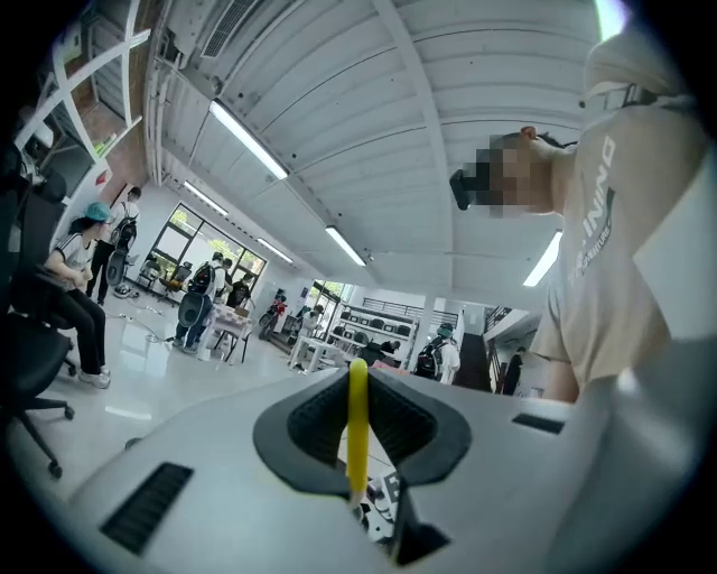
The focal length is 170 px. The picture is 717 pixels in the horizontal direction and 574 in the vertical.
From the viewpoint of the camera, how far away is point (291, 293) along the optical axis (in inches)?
214.17

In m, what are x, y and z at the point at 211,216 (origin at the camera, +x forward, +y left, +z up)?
(3.887, 4.284, 2.033)

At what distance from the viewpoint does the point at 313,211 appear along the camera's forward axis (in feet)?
8.206

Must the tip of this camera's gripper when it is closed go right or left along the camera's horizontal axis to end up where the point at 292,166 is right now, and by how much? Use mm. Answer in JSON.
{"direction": "left", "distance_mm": 885}

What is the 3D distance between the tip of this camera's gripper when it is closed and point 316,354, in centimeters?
333.7

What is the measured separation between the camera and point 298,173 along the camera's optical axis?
6.803 feet

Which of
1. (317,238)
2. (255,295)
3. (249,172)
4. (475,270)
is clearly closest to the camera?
(249,172)

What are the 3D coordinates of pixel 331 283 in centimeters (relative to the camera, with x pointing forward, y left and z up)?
(508.8, 77.0, 7.9)

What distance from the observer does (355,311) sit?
423.0 cm

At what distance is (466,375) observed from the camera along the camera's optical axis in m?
5.081

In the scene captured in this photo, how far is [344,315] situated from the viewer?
13.969 feet

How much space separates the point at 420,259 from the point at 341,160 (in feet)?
7.208

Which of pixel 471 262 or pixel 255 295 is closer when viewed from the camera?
pixel 471 262

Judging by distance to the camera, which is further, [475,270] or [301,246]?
[301,246]

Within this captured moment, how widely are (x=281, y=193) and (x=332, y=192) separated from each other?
980 millimetres

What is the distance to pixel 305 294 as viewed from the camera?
5247 millimetres

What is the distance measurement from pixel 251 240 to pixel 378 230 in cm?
440.5

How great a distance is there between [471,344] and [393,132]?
25.311 ft

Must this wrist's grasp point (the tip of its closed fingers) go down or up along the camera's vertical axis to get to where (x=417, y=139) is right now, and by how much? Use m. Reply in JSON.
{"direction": "up", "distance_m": 1.436}

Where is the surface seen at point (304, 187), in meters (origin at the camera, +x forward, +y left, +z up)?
(2.269, 0.781, 1.466)

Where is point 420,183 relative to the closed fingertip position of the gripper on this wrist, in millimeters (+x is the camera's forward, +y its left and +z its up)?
(1588, -726, 1227)

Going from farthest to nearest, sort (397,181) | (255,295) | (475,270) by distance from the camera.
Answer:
1. (255,295)
2. (475,270)
3. (397,181)

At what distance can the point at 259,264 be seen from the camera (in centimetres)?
533.8

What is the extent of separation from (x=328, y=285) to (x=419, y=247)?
9.986ft

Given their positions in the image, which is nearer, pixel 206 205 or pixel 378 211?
pixel 378 211

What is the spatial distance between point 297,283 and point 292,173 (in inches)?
149.88

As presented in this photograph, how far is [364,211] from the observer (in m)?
2.451
